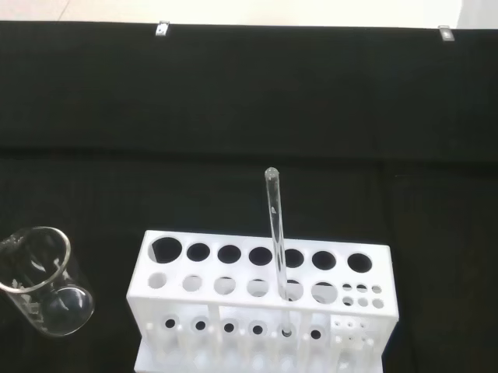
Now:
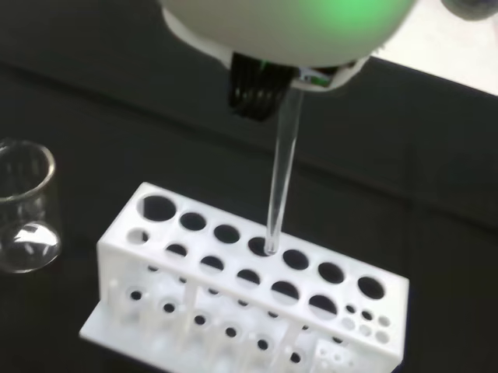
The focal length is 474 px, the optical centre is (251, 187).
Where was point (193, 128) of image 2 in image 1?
[172, 156]
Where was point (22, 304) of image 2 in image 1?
[78, 360]
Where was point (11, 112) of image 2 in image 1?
[8, 192]
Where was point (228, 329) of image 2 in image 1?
[254, 328]
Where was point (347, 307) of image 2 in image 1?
[344, 285]
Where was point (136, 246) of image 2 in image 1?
[158, 290]
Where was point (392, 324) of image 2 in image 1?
[383, 289]
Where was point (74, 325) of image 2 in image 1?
[127, 365]
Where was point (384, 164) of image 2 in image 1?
[349, 135]
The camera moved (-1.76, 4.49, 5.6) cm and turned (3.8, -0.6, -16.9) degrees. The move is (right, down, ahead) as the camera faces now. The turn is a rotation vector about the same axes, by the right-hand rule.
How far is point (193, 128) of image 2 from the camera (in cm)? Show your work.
In image 1: (172, 156)
Lens distortion: small
Corrected for the turn = (172, 156) rotated by (-3.8, 0.6, 16.9) degrees = (185, 166)
Parallax in y = 166 − 128 = 38 px
Pixels from centre = 166 − 187 = -21 px
Depth = (focal length × move down − pixels from centre × move ahead) / parallax = (474 × 4.49 − (-21) × 5.6) / 38 = (2128.26 − (-117.6)) / 38 = 2245.86 / 38 = 59.1 cm
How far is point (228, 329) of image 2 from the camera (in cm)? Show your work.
In image 1: (254, 328)
Lens distortion: small
Corrected for the turn = (254, 328) rotated by (-3.8, 0.6, 16.9) degrees = (212, 358)
Parallax in y = 358 − 329 = 29 px
Pixels from centre = 358 − 187 = 171 px
Depth = (focal length × move down − pixels from centre × move ahead) / parallax = (474 × 4.49 − 171 × 5.6) / 29 = (2128.26 − 957.6) / 29 = 1170.66 / 29 = 40.4 cm
